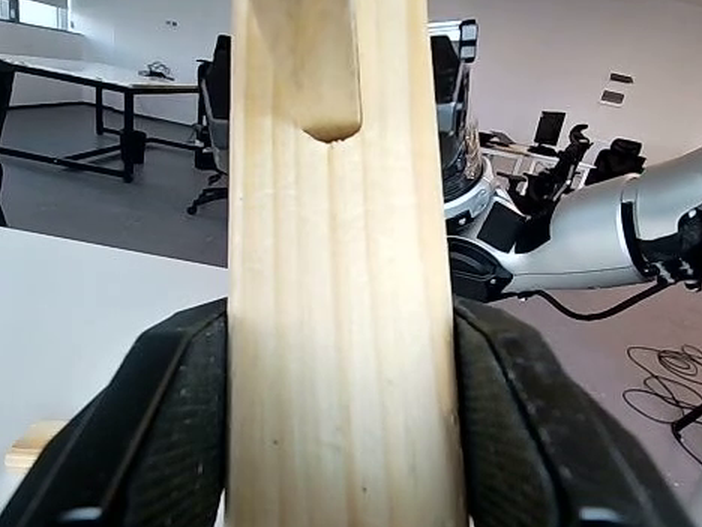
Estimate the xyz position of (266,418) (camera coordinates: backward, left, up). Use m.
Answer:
(-0.078, 0.015, -0.027)

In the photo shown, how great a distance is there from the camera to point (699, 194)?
27.1 centimetres

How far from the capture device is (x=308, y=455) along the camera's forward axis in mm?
76

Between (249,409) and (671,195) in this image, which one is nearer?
(249,409)

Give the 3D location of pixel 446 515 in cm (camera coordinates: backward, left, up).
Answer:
(-7.5, -1.6, -4.1)

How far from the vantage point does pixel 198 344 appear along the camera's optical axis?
7.1cm

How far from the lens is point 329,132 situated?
0.301ft

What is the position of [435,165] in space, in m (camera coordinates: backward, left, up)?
(-0.093, -0.017, 0.019)

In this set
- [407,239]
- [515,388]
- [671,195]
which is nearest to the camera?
[515,388]

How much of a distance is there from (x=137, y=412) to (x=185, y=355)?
1.2 centimetres

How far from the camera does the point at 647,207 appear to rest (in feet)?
0.953

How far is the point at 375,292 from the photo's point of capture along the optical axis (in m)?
0.084

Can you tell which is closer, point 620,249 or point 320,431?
point 320,431

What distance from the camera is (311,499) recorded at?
75 millimetres

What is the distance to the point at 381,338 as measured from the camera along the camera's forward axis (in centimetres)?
8.1

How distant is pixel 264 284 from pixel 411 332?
2.8 centimetres

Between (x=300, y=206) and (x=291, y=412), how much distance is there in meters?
0.039

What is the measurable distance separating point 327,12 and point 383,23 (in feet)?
0.100

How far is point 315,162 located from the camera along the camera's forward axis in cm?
9.0

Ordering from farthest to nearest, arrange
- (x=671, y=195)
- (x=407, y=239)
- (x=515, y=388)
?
(x=671, y=195), (x=407, y=239), (x=515, y=388)

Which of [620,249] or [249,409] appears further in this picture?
[620,249]

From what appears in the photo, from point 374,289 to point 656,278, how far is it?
11.06 inches

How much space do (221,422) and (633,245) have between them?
29.7 centimetres
